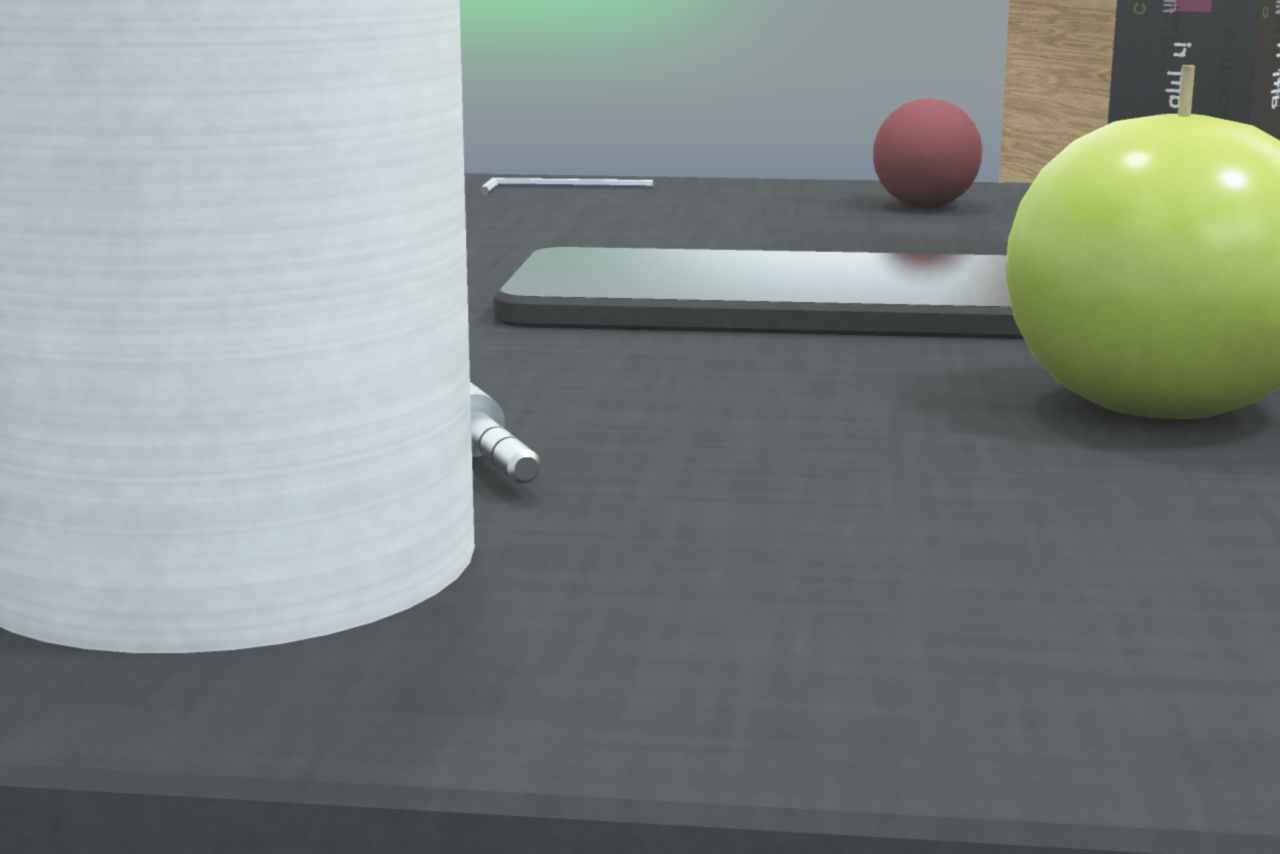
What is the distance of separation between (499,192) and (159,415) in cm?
45.0

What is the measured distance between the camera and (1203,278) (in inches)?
12.98

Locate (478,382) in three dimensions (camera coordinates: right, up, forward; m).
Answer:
(-0.037, 0.010, 0.393)

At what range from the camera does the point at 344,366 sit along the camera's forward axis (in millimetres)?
244

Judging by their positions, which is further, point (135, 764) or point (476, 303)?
point (476, 303)

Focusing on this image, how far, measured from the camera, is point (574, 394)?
38.3cm

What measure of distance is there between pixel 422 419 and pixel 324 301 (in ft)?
0.089

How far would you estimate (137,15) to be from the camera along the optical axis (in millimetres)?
222

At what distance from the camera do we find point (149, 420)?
0.237 meters

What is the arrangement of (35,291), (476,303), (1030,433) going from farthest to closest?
1. (476,303)
2. (1030,433)
3. (35,291)

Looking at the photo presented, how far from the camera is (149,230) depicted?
22.9cm

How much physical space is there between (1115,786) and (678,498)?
0.120 m

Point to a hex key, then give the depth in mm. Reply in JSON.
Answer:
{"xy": [565, 183], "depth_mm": 688}

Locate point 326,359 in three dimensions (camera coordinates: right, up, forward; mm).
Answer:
(-44, 9, 242)

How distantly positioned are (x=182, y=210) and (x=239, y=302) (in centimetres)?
1.4

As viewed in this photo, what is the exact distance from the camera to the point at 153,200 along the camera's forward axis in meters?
0.228

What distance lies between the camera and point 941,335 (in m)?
0.436

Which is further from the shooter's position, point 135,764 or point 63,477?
point 63,477

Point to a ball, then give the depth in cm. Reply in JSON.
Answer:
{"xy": [927, 153], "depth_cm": 61.7}
